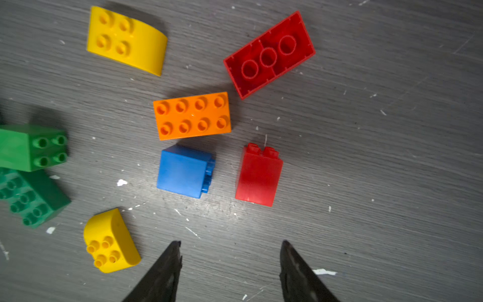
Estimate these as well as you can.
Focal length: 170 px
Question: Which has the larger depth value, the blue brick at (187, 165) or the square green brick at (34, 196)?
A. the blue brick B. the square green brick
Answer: B.

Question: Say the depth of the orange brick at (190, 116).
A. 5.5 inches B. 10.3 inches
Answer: A.

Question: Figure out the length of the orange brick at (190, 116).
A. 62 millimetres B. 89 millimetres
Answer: A.

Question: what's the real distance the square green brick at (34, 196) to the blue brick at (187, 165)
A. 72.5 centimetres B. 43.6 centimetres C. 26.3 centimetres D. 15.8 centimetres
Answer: D.

